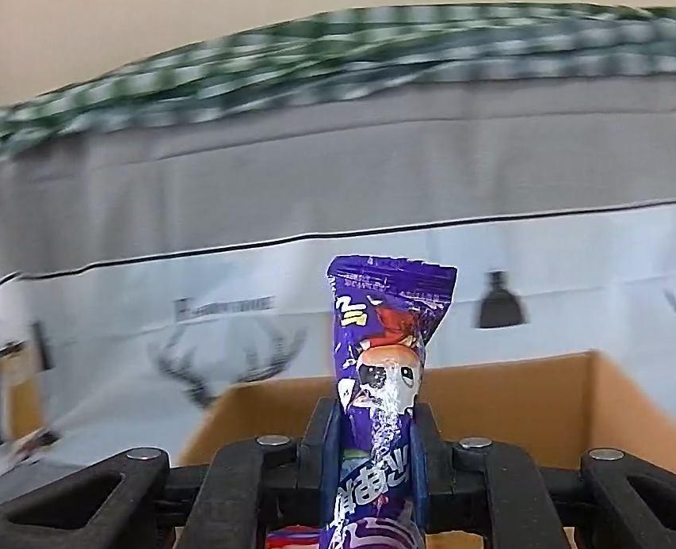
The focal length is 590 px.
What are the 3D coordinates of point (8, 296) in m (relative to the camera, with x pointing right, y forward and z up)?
(-0.407, 0.650, -0.027)

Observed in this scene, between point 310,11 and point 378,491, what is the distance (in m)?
0.844

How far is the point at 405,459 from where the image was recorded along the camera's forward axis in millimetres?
119

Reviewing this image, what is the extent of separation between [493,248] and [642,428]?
36.2cm

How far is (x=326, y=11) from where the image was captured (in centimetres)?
83.2

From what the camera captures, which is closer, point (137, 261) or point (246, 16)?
point (137, 261)

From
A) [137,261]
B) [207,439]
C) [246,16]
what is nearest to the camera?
[207,439]

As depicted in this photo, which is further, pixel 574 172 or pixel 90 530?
pixel 574 172

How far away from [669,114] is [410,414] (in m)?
0.695

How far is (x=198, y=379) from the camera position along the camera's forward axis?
664 millimetres

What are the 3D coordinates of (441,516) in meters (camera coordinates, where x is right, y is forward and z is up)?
(0.016, 0.089, -0.039)

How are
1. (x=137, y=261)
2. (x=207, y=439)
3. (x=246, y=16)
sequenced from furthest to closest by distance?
(x=246, y=16)
(x=137, y=261)
(x=207, y=439)

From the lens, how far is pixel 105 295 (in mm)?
708

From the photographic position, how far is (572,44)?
0.654 metres

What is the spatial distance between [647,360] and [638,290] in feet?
0.271

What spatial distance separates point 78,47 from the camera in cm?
86.9

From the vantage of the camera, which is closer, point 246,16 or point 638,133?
point 638,133

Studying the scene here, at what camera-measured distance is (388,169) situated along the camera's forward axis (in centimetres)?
68.1

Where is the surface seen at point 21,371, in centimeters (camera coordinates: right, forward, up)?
(-37.9, 63.0, -11.4)

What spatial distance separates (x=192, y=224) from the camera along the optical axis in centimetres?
70.8

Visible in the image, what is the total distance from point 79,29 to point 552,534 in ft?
3.353

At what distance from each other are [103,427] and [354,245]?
0.370 m

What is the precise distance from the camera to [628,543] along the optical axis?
0.211 ft
